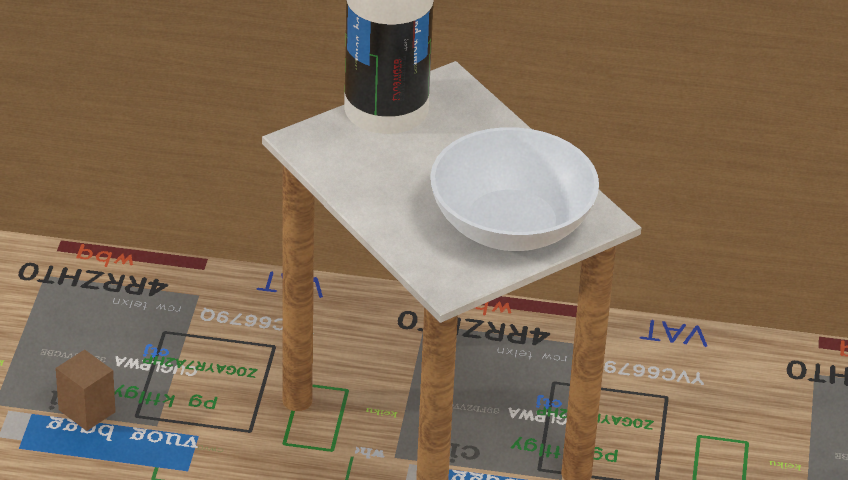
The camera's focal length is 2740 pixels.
Operator: In this picture, how far from the camera is the block seen at <85, 390>?
Robot: 1.96 meters
Operator: Quick check: how far is point <440, 56> from the block seen at <85, 390>?
Robot: 1.71 meters
Operator: checking depth order, point <191, 398> or point <509, 95> nearer the camera?
Robot: Point <191, 398>
Operator: Depth reading at point <170, 28>?
Robot: 3.63 meters
Operator: Say the depth of point <440, 56>.
Robot: 3.61 meters
Operator: Which one is less deep in the scene, the bowl seen at <514, 187> or point <130, 230>?
Robot: The bowl seen at <514, 187>
